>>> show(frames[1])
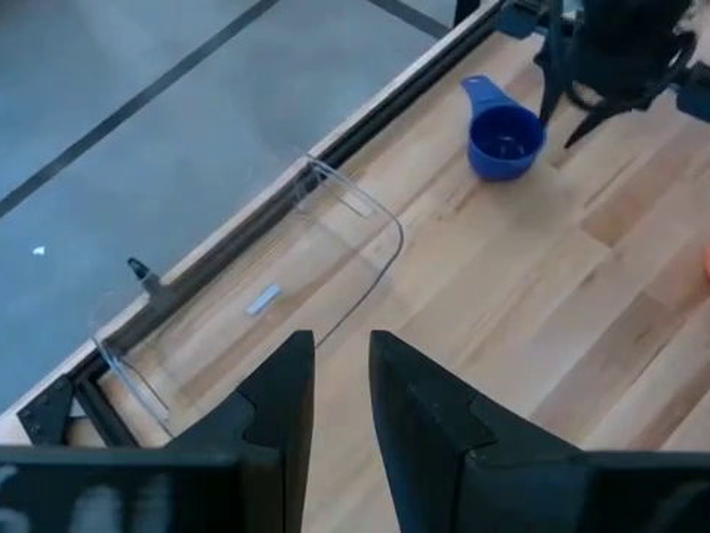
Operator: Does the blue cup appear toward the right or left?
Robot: right
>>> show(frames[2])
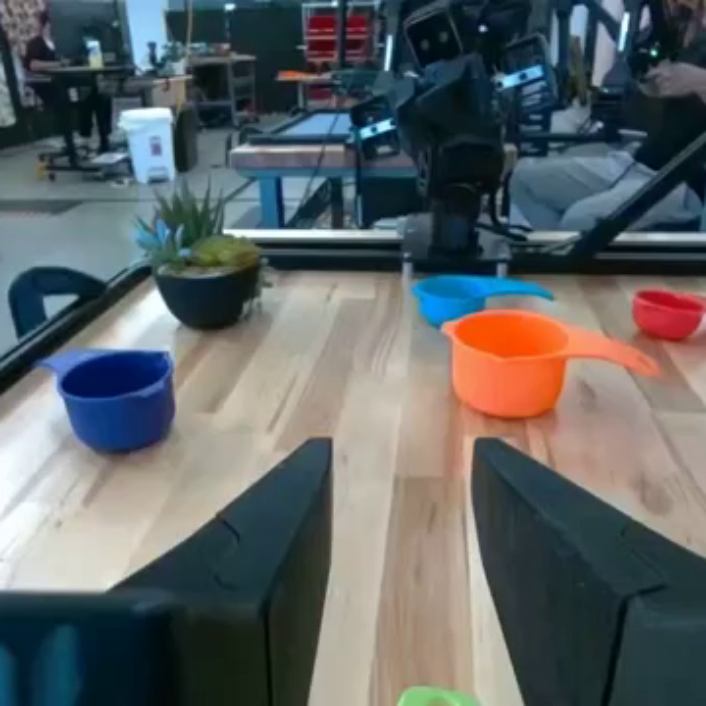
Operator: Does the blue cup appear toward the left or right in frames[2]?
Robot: left
